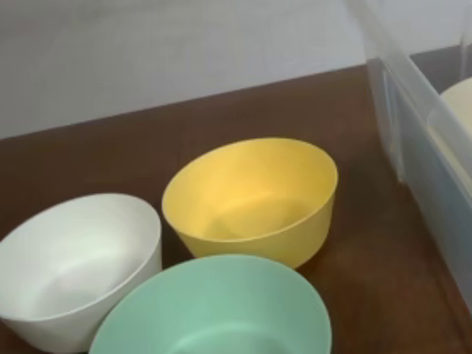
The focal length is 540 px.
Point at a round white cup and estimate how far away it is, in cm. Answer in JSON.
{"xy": [75, 257], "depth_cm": 39.3}
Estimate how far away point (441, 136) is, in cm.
22.4
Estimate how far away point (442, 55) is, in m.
0.44
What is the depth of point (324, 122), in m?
0.52
